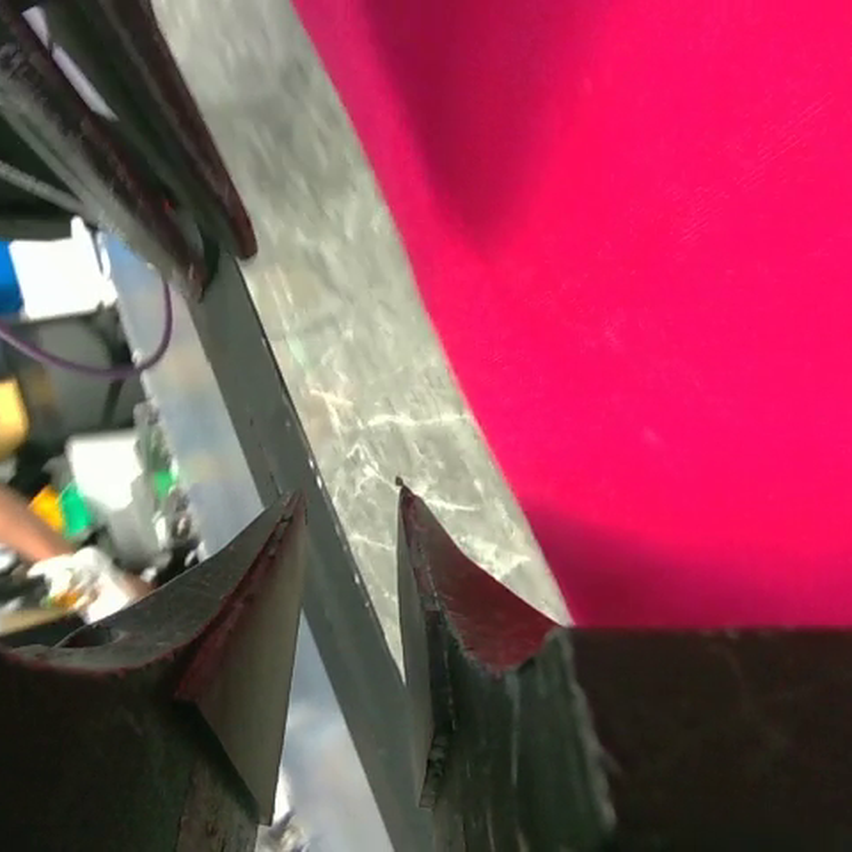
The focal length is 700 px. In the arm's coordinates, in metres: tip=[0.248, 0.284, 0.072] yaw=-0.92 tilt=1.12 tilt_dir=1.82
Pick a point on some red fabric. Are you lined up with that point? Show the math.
Red fabric: pixel (657, 203)
Spot straight below the gripper: (569, 441)
Error right in the image ~ 0.015 m
Error up in the image ~ 0.060 m
Image right, in the arm's axes = (cos(yaw), sin(yaw)) = (cos(-0.92), sin(-0.92)) = (0.606, -0.796)
Image up, in the arm's axes = (-sin(yaw), cos(yaw)) = (0.796, 0.606)
Move = error right * image right + error up * image up = 0.015 * (0.606, -0.796) + 0.060 * (0.796, 0.606) = (0.057, 0.024) m
Goal = tip + move = (0.248, 0.284) + (0.057, 0.024) = (0.305, 0.308) m
Length of the move = sqrt(0.057**2 + 0.024**2) = 0.062 m
Lined up (within 0.02 m)? 0.062 >= 0.02, so no
